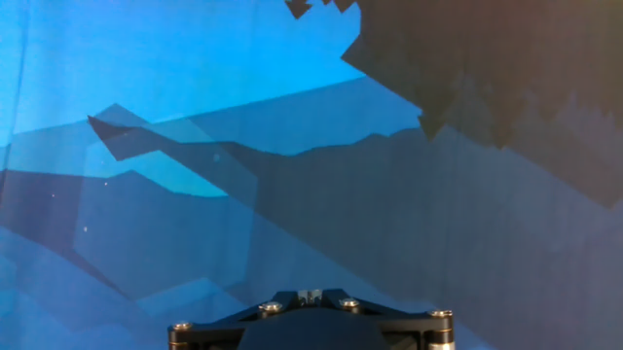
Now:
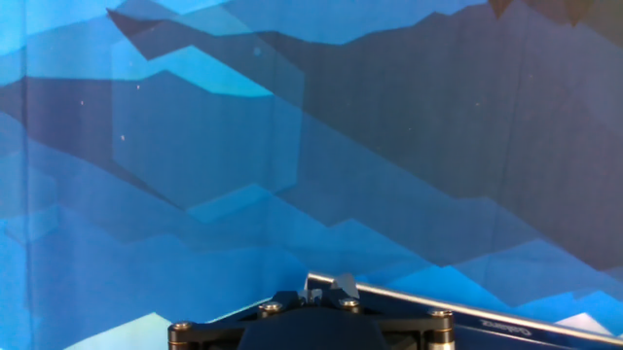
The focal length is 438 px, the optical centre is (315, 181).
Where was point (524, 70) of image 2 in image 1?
[457, 186]
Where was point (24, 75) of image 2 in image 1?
[5, 168]
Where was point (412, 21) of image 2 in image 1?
[355, 139]
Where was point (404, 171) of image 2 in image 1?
[348, 273]
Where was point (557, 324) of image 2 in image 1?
out of view
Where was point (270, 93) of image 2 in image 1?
[225, 195]
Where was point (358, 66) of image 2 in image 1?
[307, 175]
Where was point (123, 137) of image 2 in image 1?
[85, 229]
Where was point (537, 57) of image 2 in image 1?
[468, 175]
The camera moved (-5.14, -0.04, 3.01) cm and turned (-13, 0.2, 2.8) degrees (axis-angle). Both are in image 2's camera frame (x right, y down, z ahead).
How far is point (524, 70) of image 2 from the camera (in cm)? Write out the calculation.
Same point in image 1: (457, 186)
Lens distortion: small
Corrected for the turn = (457, 186) rotated by (13, -0.2, -2.8) degrees = (456, 78)
Disparity in x = 456 - 524 = -68 px
Pixels from centre = 456 - 315 = 141 px
Depth = (focal length × move right - pixels from centre × move ahead) / disparity = (438 × (-5.14) - 141 × 3.01) / (-68) = (-2251.32 - 424.41) / (-68) = -2675.73 / (-68) = 39.3 cm
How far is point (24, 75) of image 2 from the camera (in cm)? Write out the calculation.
Same point in image 1: (5, 168)
Lens distortion: small
Corrected for the turn = (5, 168) rotated by (13, -0.2, -2.8) degrees = (-9, 82)
Disparity in x = -9 - 24 = -33 px
Pixels from centre = -9 - 315 = -324 px
Depth = (focal length × move right - pixels from centre × move ahead) / disparity = (438 × (-5.14) - (-324) × 3.01) / (-33) = (-2251.32 - (-975.24)) / (-33) = -1276.08 / (-33) = 38.7 cm
